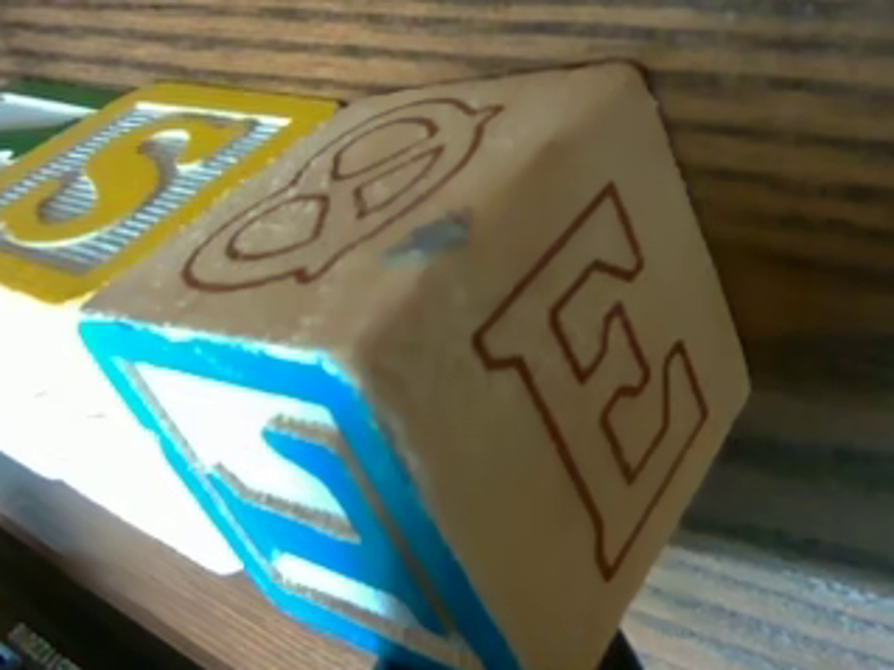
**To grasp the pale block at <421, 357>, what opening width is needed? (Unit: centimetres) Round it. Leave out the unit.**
4

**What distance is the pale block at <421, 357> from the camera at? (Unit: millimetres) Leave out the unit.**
47

